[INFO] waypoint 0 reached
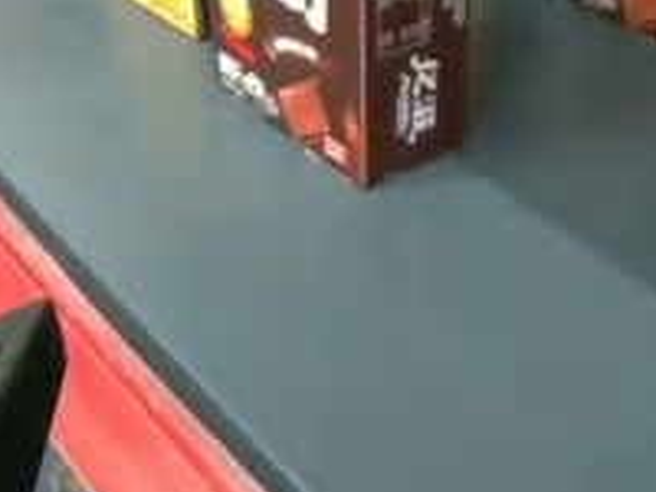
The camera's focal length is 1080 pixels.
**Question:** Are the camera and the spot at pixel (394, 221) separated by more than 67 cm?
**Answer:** Nope

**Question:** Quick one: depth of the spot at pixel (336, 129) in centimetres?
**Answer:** Its depth is about 36.7 cm.

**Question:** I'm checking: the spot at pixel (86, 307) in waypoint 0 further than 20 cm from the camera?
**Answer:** Yep

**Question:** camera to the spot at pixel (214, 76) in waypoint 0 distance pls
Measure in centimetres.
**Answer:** About 42.8 cm from the camera.

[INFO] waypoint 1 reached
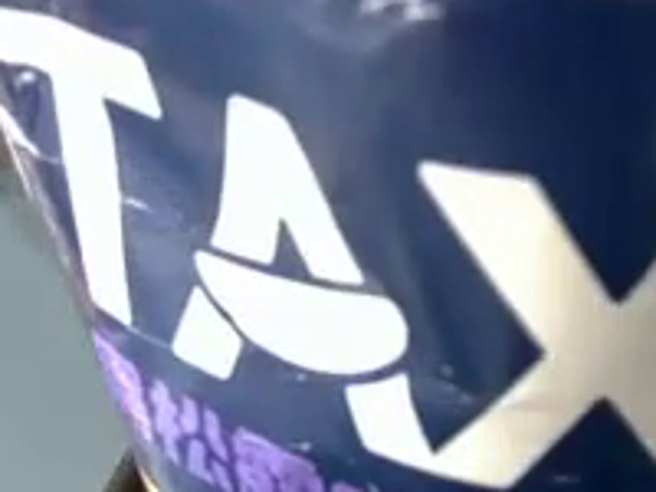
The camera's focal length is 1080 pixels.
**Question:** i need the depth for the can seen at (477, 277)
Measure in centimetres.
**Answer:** The depth is 4.5 cm.

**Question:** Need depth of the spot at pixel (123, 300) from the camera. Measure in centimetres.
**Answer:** Its depth is about 5.5 cm.

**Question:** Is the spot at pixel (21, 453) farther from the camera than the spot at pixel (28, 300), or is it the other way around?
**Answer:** The farther one is the spot at pixel (28, 300).

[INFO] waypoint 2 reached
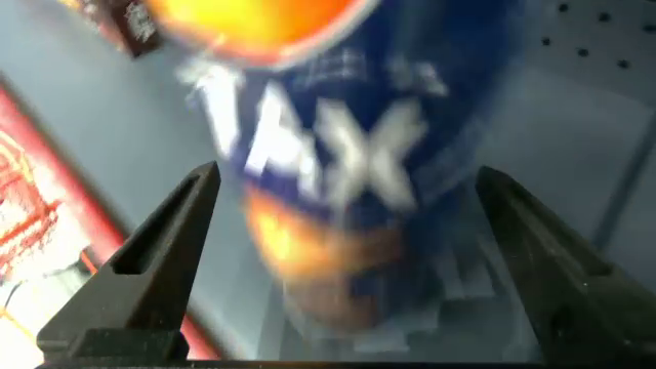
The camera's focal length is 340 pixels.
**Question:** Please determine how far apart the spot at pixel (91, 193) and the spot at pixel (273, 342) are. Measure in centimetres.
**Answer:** Roughly 17.1 cm.

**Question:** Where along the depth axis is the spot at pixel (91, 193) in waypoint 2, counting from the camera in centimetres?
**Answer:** Its depth is about 23.3 cm.

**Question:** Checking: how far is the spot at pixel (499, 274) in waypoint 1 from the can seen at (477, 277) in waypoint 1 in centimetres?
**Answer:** It comes to 0.1 cm.

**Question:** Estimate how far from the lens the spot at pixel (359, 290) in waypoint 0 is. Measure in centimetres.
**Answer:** 32.8 cm from the camera.

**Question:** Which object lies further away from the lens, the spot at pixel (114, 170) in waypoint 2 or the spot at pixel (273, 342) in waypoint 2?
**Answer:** The spot at pixel (114, 170) in waypoint 2 is further.

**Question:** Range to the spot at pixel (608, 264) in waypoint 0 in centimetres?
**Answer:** The spot at pixel (608, 264) in waypoint 0 sits about 33.2 cm away.

